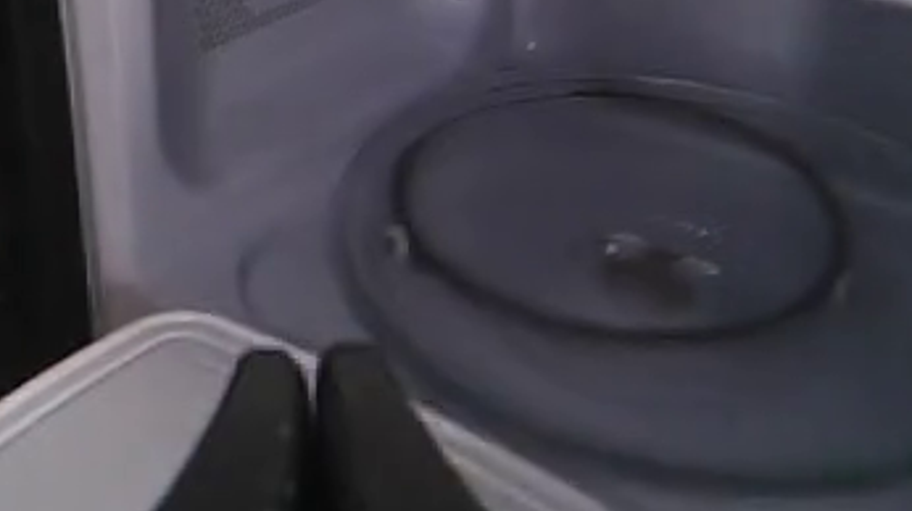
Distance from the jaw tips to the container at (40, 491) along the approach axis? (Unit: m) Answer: Projected onto the approach axis, the distance from the fingertips to the container at (40, 491) comes to 0.198 meters.
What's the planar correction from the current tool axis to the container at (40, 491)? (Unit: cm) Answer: The sideways and vertical offset from the gripper's axis to the container at (40, 491) is 7.2 centimeters to the left and 15.7 centimeters down.
